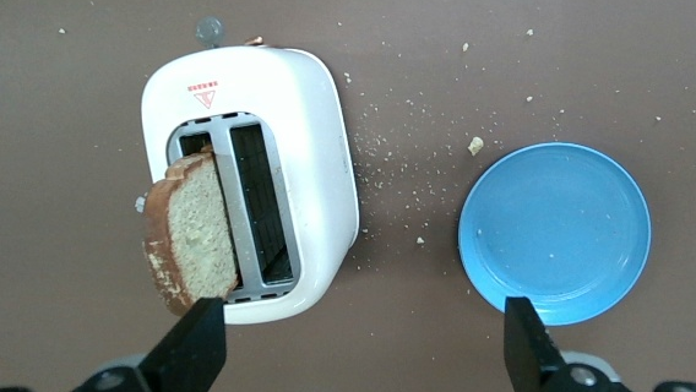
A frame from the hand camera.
How much should the hand move up or down, in its own frame, to line up with the toaster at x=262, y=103 (millimetres)? Answer in JSON. Use signs: + is up.
Answer: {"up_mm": 63}
Left of the end effector or right of it, where's the toaster? Answer in JSON.
Answer: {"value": "left"}
how far ahead of the gripper tips is the toaster along its axis
Answer in millimetres. Answer in JSON.
Answer: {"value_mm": 198}
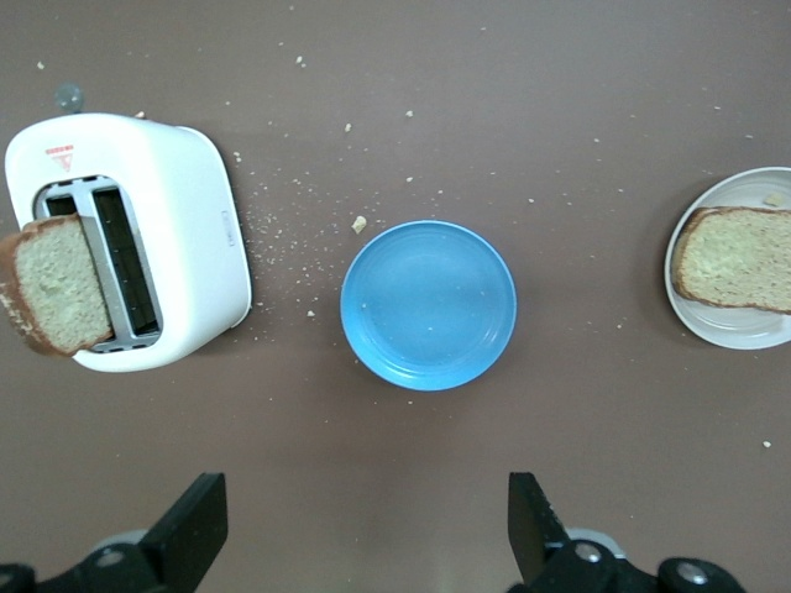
How much should the hand move up or down, in its own frame, to line up with the blue plate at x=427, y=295 (millimetres)? Answer in JSON. Use signs: + is up.
Answer: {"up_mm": 34}
Left of the end effector or right of it, where's the toaster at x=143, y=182? Answer in JSON.
Answer: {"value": "left"}
how far ahead of the gripper tips is the toaster along its axis
Answer in millimetres. Answer in JSON.
Answer: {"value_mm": 237}
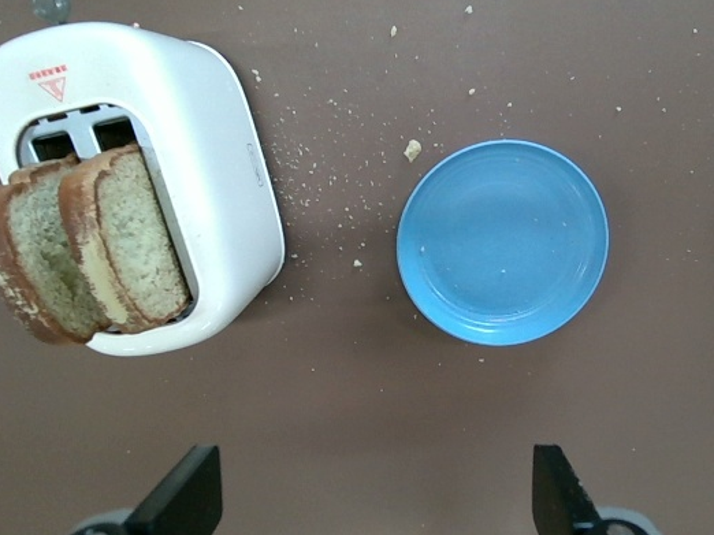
How much should the hand move up or down, in its own frame, to line up with the blue plate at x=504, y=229 (millimetres)? Answer in JSON. Positive means up.
Answer: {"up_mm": 58}
Left of the end effector or right of it, where's the blue plate? Answer in JSON.
Answer: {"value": "right"}
how far ahead of the gripper tips is the toaster along its axis
Answer in millimetres. Answer in JSON.
Answer: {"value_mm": 173}
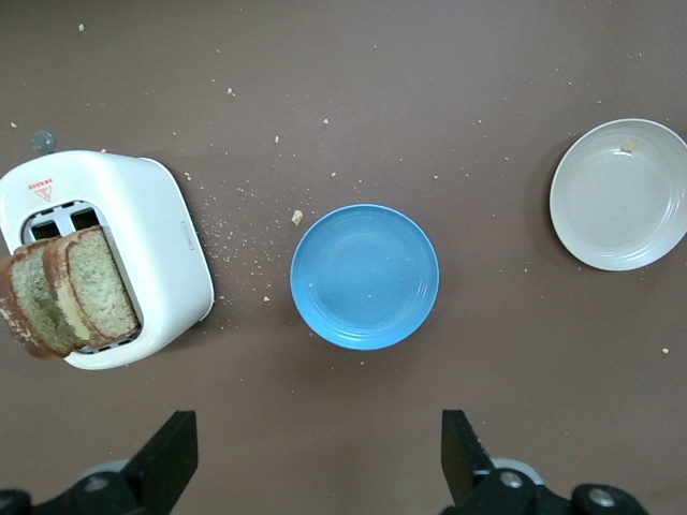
How much should the hand move up or down, in its own frame, to line up with the blue plate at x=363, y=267 (millimetres)? Answer in JSON. Positive means up.
Answer: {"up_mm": 19}
Left of the end effector or right of it, where's the blue plate? Answer in JSON.
Answer: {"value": "right"}
how far ahead of the gripper tips is the blue plate along its axis
Answer in millimetres. Answer in JSON.
Answer: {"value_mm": 409}
